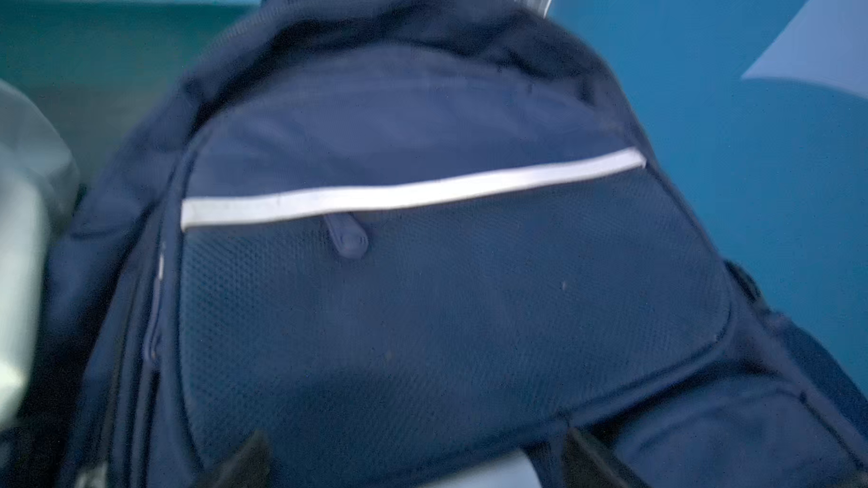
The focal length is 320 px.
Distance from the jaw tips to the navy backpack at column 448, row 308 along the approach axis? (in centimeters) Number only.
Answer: 4.4
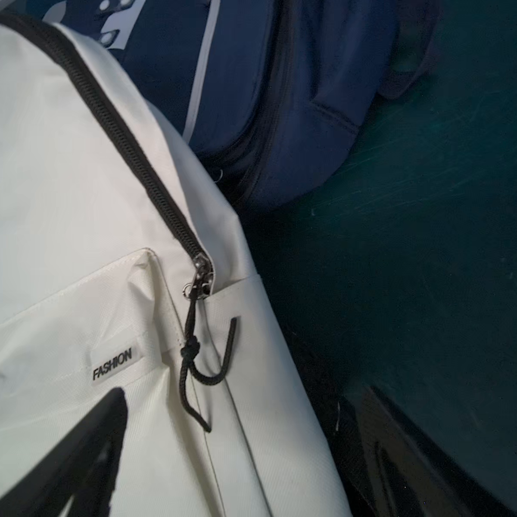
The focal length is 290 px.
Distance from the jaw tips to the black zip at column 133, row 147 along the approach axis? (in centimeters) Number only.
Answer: 9.2
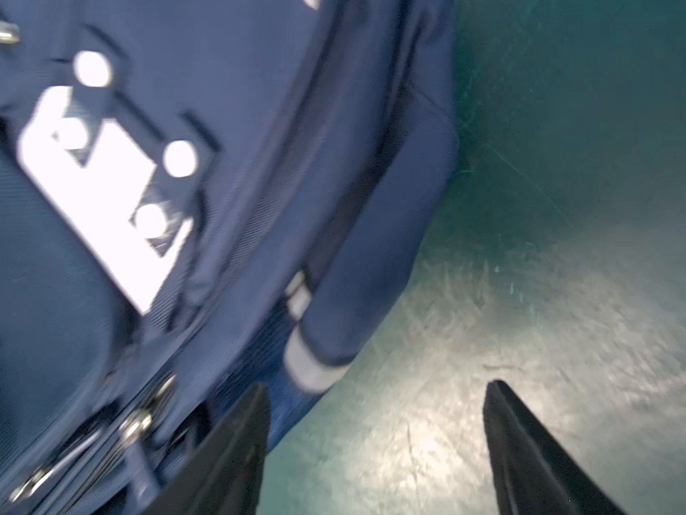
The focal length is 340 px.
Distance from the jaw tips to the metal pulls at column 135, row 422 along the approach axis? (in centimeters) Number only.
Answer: 3.8
